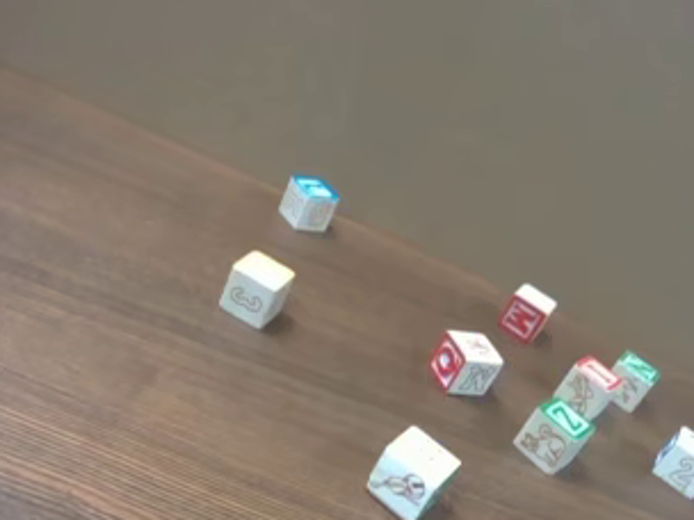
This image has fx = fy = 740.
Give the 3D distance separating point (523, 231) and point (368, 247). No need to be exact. The distance is about 13cm.
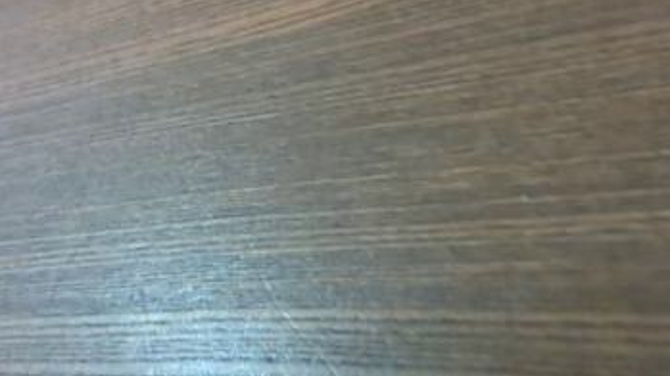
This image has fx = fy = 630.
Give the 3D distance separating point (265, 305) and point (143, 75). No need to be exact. The distance is about 10cm.
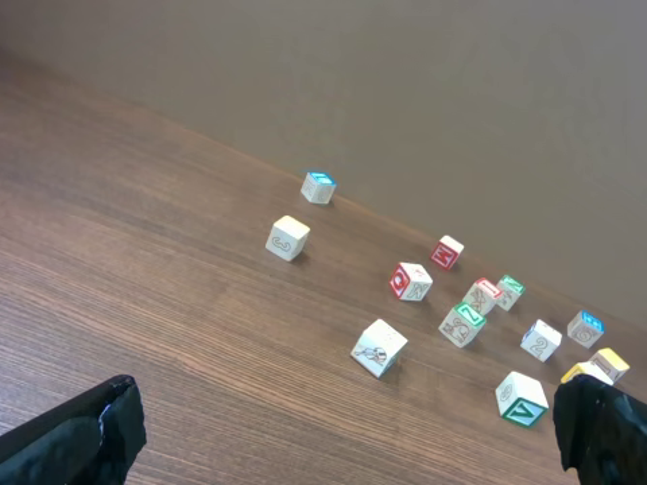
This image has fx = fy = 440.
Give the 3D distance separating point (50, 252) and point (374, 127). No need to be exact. The distance is about 39cm.
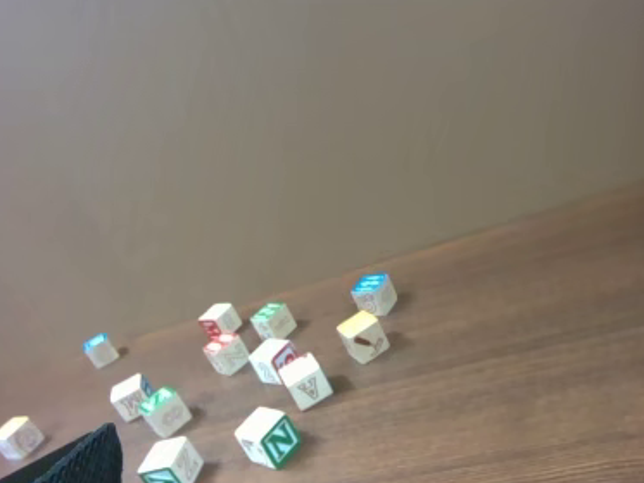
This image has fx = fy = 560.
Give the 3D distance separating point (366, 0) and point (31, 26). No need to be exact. The distance is about 35cm.
